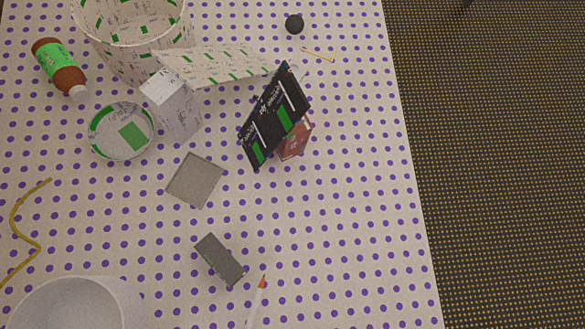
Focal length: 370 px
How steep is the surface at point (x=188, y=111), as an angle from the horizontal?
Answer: 90 degrees.
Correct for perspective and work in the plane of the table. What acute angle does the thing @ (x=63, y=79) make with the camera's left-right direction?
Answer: 51 degrees.
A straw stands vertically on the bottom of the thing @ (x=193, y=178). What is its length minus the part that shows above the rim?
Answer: 0.3 in.
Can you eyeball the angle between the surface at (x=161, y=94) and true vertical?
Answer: 90 degrees.
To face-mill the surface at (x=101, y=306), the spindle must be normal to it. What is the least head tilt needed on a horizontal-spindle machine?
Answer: 90 degrees.
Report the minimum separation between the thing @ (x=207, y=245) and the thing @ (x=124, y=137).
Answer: 7.4 in.
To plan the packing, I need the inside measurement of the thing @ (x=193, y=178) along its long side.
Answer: 3.1 in.
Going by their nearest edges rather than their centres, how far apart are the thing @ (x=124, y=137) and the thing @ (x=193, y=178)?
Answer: 2.4 in.
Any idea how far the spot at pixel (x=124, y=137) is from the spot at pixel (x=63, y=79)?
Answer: 5.5 in.
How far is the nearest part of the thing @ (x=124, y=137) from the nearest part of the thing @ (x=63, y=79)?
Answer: 1.6 in.
